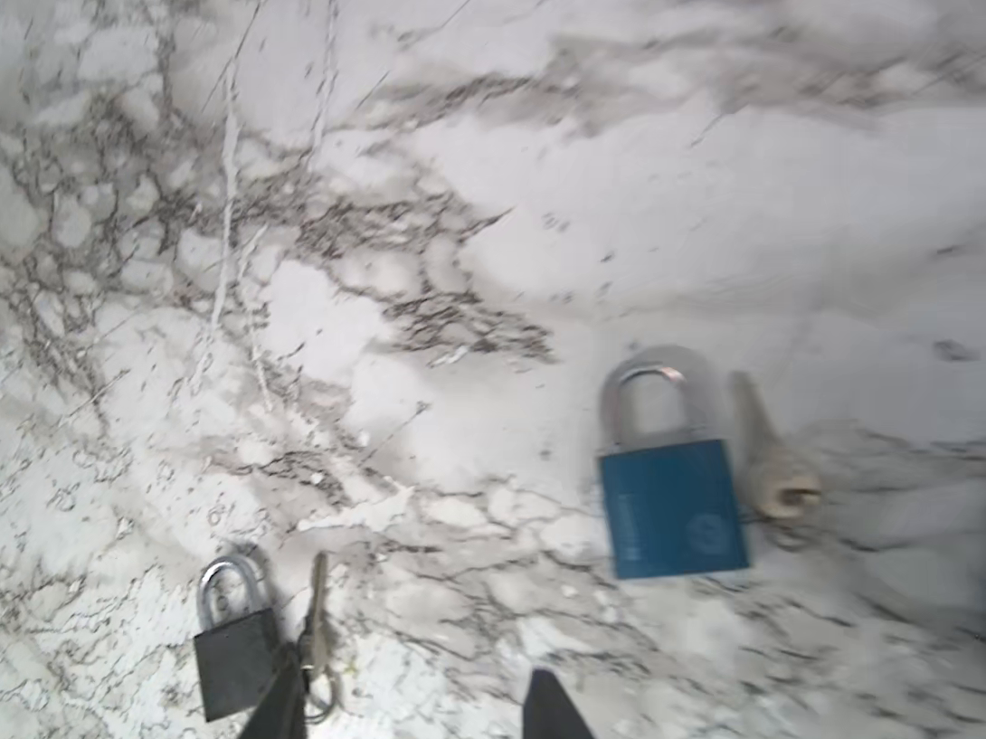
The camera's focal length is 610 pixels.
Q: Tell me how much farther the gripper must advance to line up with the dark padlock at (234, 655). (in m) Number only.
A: 0.086
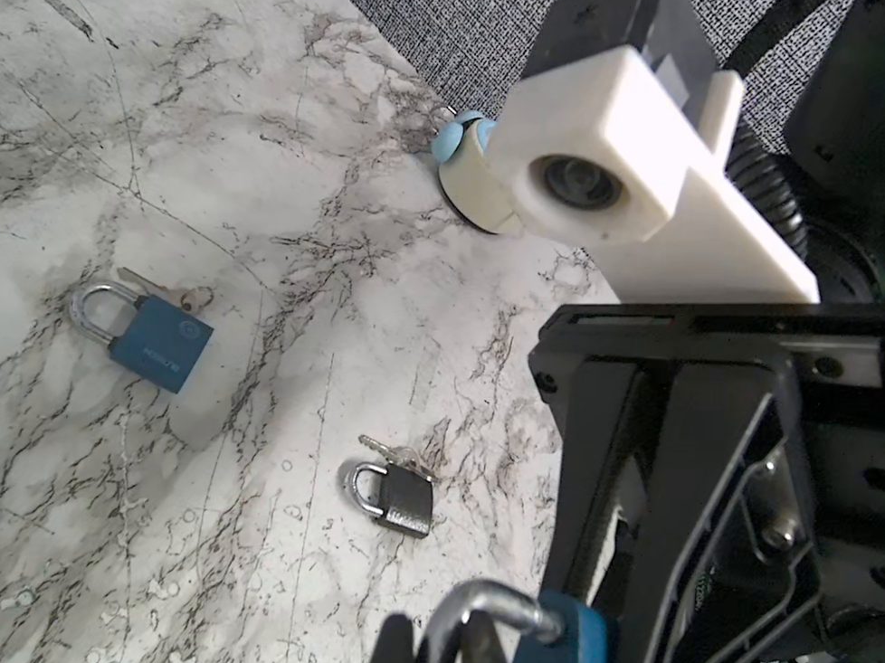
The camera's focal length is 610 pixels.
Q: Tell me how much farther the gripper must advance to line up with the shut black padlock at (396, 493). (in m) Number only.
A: 0.189
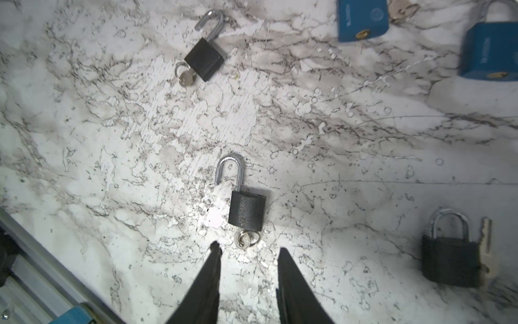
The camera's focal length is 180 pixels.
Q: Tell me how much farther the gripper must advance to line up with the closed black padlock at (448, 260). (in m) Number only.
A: 0.020
